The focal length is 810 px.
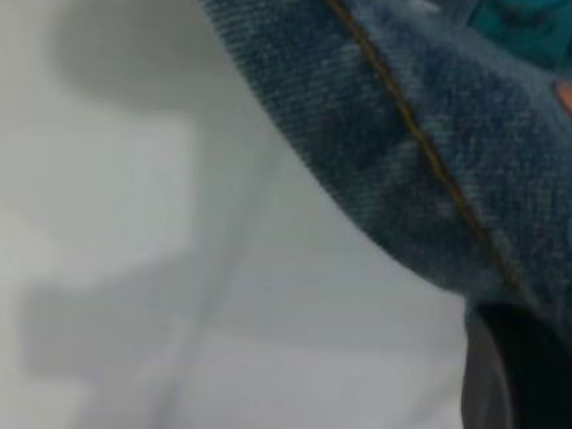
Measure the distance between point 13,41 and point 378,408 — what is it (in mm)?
138

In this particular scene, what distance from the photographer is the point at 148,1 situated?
0.199 m

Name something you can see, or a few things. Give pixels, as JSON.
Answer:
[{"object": "hem", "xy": [409, 120]}]

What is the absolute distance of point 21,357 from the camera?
0.701ft

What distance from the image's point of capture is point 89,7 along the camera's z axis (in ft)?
0.648

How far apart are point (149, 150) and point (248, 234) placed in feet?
0.112

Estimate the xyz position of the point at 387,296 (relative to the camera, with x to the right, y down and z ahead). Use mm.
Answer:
(27, 22, 224)

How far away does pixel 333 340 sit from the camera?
0.224 meters

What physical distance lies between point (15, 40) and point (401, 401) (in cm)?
14.1

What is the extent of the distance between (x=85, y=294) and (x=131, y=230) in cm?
2.1

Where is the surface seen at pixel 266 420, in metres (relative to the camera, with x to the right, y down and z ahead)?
(-0.005, 0.057, 0.227)

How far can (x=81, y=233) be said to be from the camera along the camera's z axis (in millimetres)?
209

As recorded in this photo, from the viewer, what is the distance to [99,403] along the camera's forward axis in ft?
0.719

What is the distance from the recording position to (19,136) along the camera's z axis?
20.2 cm

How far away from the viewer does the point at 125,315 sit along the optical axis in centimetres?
21.5
